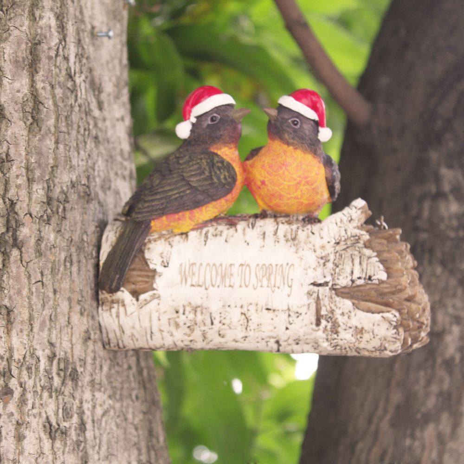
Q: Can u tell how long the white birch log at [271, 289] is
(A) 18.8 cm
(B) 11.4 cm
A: A
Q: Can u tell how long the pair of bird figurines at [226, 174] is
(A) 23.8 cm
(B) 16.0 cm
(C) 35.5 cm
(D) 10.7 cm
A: B
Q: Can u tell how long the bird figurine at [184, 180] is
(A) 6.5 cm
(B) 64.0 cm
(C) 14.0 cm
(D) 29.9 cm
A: C
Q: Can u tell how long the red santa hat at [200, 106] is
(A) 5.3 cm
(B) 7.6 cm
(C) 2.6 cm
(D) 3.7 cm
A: D
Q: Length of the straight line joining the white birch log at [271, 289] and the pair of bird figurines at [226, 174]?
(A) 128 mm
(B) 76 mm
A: B
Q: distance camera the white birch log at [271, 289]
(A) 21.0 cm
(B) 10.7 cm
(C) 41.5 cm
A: C
